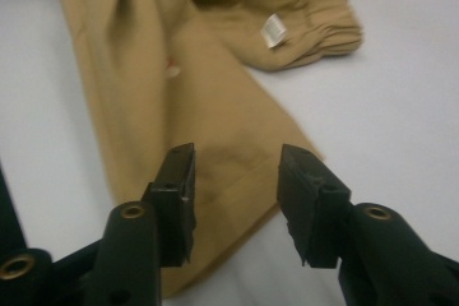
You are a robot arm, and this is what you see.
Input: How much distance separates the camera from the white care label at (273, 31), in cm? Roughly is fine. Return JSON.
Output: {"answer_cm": 21}
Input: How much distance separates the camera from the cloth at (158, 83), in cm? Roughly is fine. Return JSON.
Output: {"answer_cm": 15}
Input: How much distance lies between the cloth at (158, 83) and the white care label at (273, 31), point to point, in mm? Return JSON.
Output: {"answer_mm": 117}
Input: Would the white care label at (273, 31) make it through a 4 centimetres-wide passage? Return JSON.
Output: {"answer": true}
